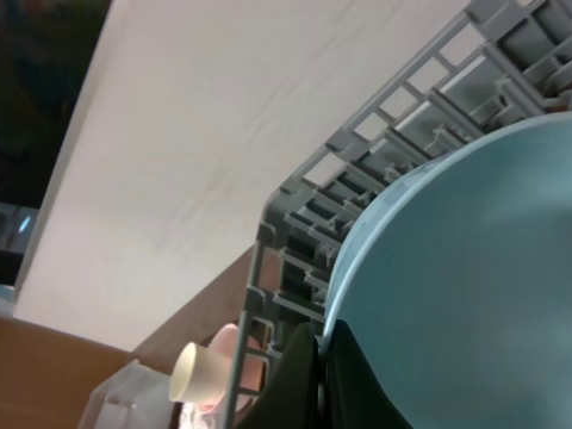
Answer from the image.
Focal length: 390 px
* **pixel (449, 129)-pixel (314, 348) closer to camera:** Pixel (314, 348).
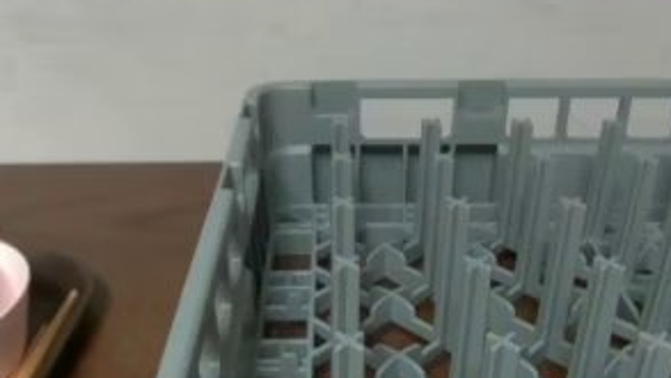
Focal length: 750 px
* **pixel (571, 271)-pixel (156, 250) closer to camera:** Pixel (571, 271).
